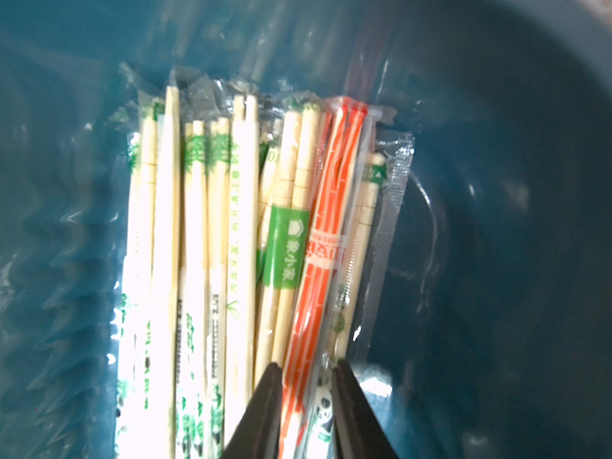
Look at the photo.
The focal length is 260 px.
Input: Say which is nearer to the lens: the spot at pixel 235,165 or the spot at pixel 82,321.
Output: the spot at pixel 235,165
Input: In this picture, how far from the camera is the spot at pixel 239,129? Round it. Spell it out.
Output: nine centimetres
Input: What distance separates the spot at pixel 236,195 from the spot at pixel 82,321? Round it. Spell it out.
Output: ten centimetres
Input: What's the camera's distance to the spot at pixel 236,195? Round it. Spell it out.
Output: nine centimetres
Input: Tell me if the spot at pixel 153,330 is nearer to the camera than 5 centimetres. (Y/N)
Output: N
Input: How far is the spot at pixel 341,204 from me, looking through this camera? Round it. Spell it out.
Output: nine centimetres
Input: Tell me the distance from the camera to the spot at pixel 177,124. Round it. Spell it out.
Output: nine centimetres
Input: Please estimate how far the spot at pixel 239,129 lies from the spot at pixel 177,124. Round it. Spell it out.
Output: two centimetres
